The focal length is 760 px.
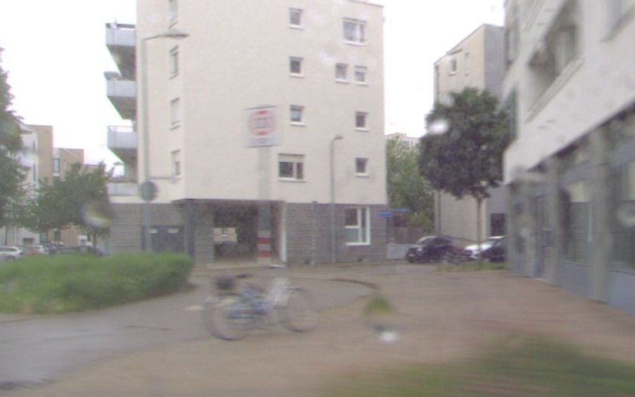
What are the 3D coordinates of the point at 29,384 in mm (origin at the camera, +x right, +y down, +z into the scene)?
(-3124, 1995, 9013)

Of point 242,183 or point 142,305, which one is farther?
point 242,183

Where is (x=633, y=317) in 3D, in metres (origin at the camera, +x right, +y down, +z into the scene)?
(5.02, 1.81, 11.37)

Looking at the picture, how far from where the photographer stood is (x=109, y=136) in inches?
1777

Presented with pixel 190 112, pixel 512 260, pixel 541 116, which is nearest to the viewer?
pixel 541 116

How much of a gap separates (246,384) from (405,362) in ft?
5.68

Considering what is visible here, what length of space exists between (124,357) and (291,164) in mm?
39491

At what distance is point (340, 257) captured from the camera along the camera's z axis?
46660 millimetres

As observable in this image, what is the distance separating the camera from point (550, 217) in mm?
19168

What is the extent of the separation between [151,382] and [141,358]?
2.09 metres

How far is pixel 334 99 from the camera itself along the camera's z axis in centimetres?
4703

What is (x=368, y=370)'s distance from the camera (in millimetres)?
8025

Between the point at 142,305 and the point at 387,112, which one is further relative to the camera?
the point at 387,112

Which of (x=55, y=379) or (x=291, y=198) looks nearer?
(x=55, y=379)

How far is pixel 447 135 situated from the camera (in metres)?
34.1

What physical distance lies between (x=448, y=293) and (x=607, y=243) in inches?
219

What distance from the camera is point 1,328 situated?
14.5 meters

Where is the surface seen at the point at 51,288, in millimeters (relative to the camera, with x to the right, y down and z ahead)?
(-5607, 1899, 17533)

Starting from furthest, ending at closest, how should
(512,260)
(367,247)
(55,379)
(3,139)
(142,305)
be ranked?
(3,139)
(367,247)
(512,260)
(142,305)
(55,379)

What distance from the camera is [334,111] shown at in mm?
46969

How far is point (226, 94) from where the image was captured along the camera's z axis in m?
44.1

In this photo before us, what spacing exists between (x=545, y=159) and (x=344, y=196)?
89.7ft

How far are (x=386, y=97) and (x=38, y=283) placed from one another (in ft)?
111
